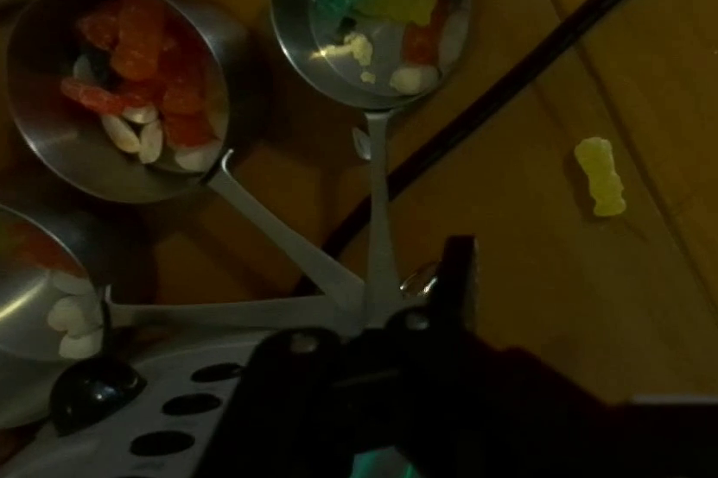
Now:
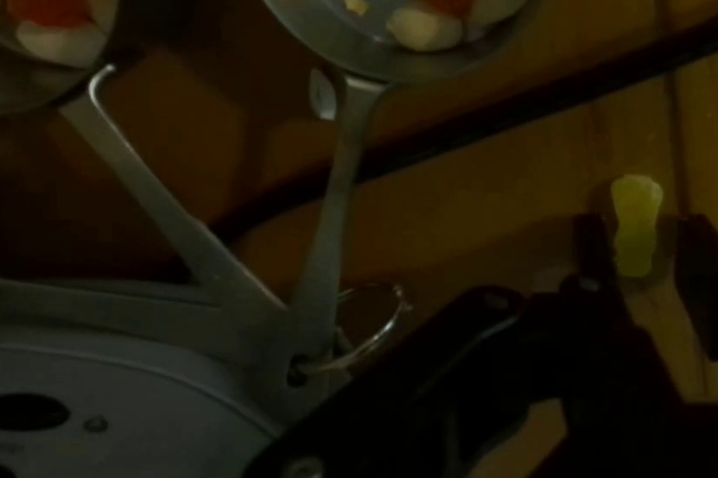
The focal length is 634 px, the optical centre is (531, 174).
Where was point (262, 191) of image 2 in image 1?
[342, 224]
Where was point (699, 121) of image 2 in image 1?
[620, 86]
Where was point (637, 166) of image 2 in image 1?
[589, 133]
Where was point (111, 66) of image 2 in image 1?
[231, 150]
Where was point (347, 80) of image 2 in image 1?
[367, 116]
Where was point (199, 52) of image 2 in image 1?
[282, 139]
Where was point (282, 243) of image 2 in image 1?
[364, 259]
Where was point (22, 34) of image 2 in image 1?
[178, 157]
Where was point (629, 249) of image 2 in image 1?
[604, 195]
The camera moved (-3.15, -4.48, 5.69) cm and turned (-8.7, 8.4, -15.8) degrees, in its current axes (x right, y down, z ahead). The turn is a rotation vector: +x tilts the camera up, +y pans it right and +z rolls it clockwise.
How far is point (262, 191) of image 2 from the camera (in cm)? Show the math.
Same point in image 1: (342, 224)
Lens distortion: small
Corrected for the turn = (342, 224) rotated by (8.7, -8.4, 15.8) degrees = (241, 58)
Parallax in y = 58 - 191 = -133 px
Pixels from centre = 58 - 174 = -116 px
Depth = (focal length * move down - pixels from centre * move ahead) / parallax = (634 * (-4.48) - (-116) * 5.69) / (-133) = (-2840.32 - (-660.04)) / (-133) = -2180.28 / (-133) = 16.4 cm
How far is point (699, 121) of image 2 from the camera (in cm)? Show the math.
Same point in image 1: (620, 86)
Lens distortion: small
Corrected for the turn = (620, 86) rotated by (8.7, -8.4, 15.8) degrees = (563, 3)
Parallax in x = 563 - 699 = -136 px
Pixels from centre = 563 - 531 = 32 px
Depth = (focal length * move right - pixels from centre * move ahead) / parallax = (634 * (-3.15) - 32 * 5.69) / (-136) = (-1997.1 - 182.08) / (-136) = -2179.18 / (-136) = 16.0 cm
